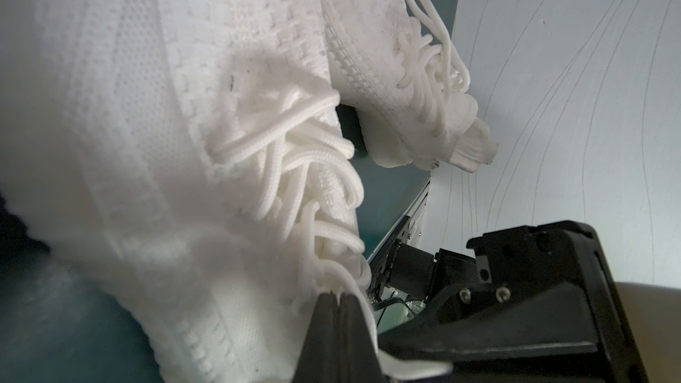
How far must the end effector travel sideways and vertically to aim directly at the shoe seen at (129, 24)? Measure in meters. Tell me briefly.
0.044 metres left and 0.083 metres up, roughly.

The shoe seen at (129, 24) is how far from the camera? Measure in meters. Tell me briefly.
The shoe seen at (129, 24) sits about 0.059 metres away.

